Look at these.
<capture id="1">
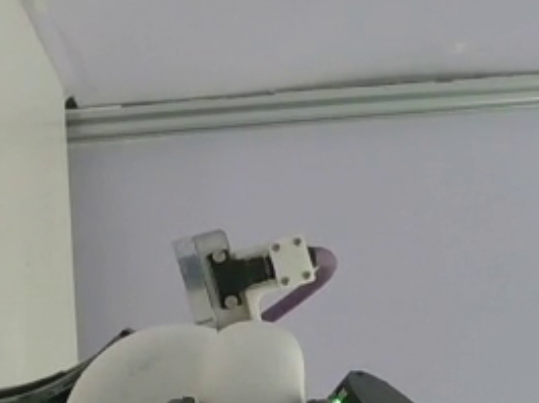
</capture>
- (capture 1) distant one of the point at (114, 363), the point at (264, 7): point at (264, 7)
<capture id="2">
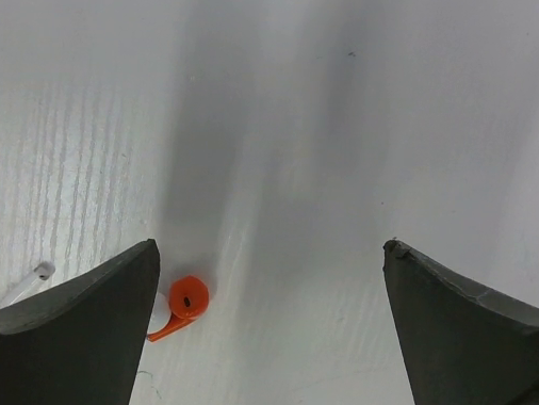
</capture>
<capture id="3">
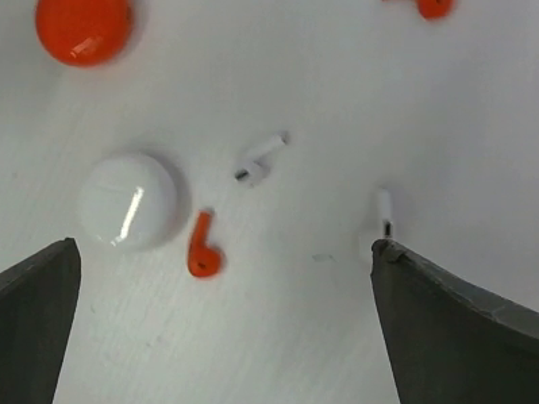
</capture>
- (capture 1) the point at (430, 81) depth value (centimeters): 95.6
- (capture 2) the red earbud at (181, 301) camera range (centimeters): 16.2
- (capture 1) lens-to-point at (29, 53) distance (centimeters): 74.4
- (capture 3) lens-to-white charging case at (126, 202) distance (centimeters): 24.0
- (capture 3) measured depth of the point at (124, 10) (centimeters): 24.7
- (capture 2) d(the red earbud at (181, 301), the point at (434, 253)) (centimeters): 11.0
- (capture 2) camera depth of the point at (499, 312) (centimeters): 8.2
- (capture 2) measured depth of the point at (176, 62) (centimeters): 15.1
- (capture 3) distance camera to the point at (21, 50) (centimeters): 27.0
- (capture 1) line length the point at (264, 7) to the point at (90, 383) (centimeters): 66.9
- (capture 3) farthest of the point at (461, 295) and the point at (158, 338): point at (158, 338)
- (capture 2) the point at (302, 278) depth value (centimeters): 17.6
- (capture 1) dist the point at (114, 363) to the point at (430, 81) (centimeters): 84.6
